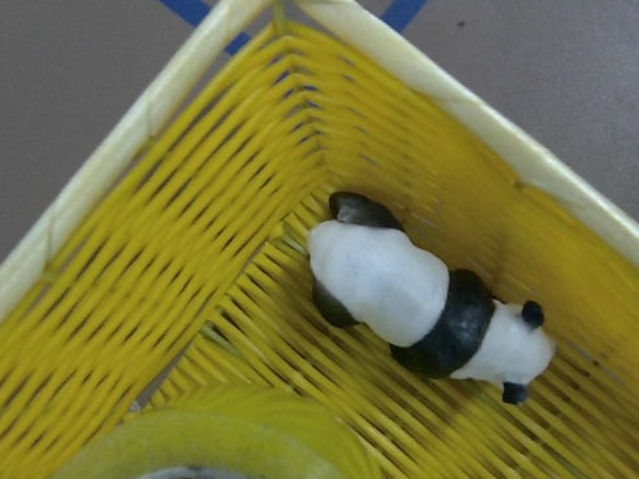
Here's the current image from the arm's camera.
Q1. How far back from the lens is the spot at pixel (507, 141) (millimetres)? A rough figure will do. Answer in a sentence.
A1. Relative to the camera, the spot at pixel (507, 141) sits at a depth of 153 millimetres.

Q2. How far back from the lens is the spot at pixel (152, 26) (millimetres)? A rough figure will do. Answer in a sentence.
A2. Relative to the camera, the spot at pixel (152, 26) sits at a depth of 239 millimetres.

Q3. How far back from the lens is the spot at pixel (7, 30) (millimetres)? A rough figure will do. Answer in a sentence.
A3. Relative to the camera, the spot at pixel (7, 30) sits at a depth of 245 millimetres.

Q4. How far back from the lens is the spot at pixel (411, 100) (millimetres)? A rough figure will do. Answer in a sentence.
A4. Relative to the camera, the spot at pixel (411, 100) sits at a depth of 165 millimetres.

Q5. How far back from the lens is the spot at pixel (483, 192) (millimetres)? A rough figure will do. Answer in a sentence.
A5. Relative to the camera, the spot at pixel (483, 192) sits at a depth of 170 millimetres.

Q6. How far back from the lens is the spot at pixel (269, 71) (millimetres)? A rough figure will do. Answer in a sentence.
A6. Relative to the camera, the spot at pixel (269, 71) sits at a depth of 178 millimetres.

Q7. What is the distance between the camera and the spot at pixel (295, 204) (millimetres)? A rough figure will do. Answer in a sentence.
A7. By my estimate, the spot at pixel (295, 204) is 217 millimetres from the camera.

Q8. need distance the spot at pixel (295, 204) to the spot at pixel (483, 192)
Measure in millimetres. A rough figure will do. Answer in a sentence.
A8. A straight line from the spot at pixel (295, 204) to the spot at pixel (483, 192) would be 72 millimetres long.

